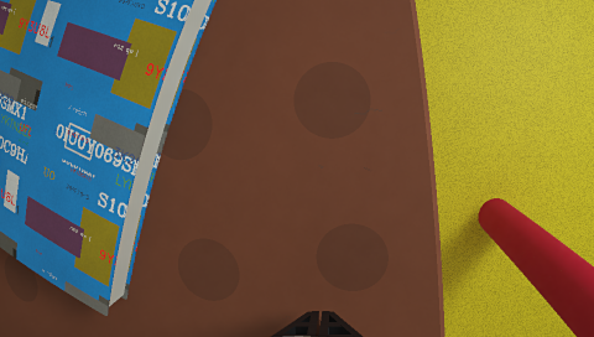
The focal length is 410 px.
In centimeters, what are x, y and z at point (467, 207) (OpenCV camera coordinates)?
(40.9, 9.2, 93.3)

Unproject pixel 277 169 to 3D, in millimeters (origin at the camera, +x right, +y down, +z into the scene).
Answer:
(-7, 0, 146)

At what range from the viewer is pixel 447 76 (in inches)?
35.37

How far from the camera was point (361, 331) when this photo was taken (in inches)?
5.91

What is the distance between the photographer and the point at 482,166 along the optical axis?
91.3 cm

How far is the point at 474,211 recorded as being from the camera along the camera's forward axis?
3.054ft

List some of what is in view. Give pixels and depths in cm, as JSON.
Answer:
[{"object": "book", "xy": [73, 74], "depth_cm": 13.7}]

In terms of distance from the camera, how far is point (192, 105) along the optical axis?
0.148m

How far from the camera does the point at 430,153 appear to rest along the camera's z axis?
5.39 inches

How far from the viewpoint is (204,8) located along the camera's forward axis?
139mm

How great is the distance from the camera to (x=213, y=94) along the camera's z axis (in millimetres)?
146
